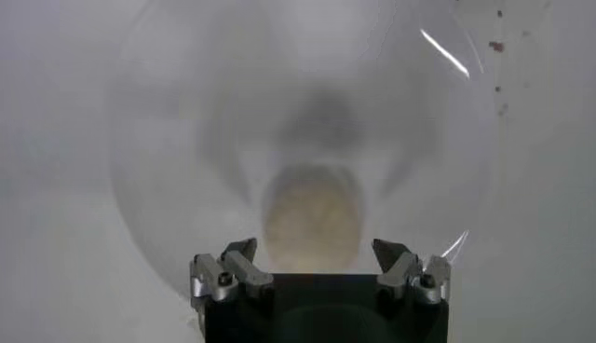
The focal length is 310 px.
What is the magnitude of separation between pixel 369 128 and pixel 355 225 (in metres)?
0.08

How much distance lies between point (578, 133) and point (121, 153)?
41.0 cm

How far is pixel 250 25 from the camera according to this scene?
24.4 cm

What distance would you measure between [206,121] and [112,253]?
133 mm

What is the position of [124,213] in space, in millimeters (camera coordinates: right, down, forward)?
(-145, 34, 248)

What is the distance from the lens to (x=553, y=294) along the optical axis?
0.975ft

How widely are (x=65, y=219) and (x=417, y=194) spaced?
0.30m

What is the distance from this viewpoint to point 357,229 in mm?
266

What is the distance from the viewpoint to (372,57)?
0.26 meters

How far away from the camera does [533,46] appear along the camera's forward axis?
0.28m

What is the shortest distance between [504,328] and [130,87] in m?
0.40

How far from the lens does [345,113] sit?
0.26 m

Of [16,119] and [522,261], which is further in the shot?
[522,261]

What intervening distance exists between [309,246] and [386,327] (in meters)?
0.14

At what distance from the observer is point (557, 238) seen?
29.2 centimetres

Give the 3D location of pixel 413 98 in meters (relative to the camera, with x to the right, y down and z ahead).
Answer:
(0.097, -0.064, 0.263)

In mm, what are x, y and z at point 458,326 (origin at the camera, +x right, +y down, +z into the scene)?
(150, 146, 288)

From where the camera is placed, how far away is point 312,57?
25.0cm

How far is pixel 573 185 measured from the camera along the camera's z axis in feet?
0.95
